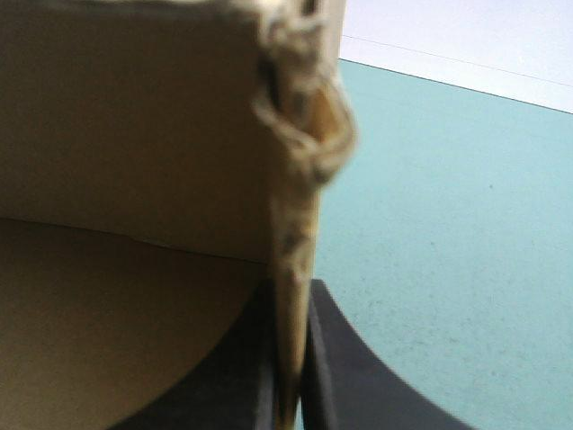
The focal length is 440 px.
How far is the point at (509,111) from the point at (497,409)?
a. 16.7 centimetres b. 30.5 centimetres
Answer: b
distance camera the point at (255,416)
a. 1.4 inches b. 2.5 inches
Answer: b
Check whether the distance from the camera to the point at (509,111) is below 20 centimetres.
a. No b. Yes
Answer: a
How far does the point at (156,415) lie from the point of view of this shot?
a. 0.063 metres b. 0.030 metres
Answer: a
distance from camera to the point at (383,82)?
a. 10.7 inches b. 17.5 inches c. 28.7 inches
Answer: b
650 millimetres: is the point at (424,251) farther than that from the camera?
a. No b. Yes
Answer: a
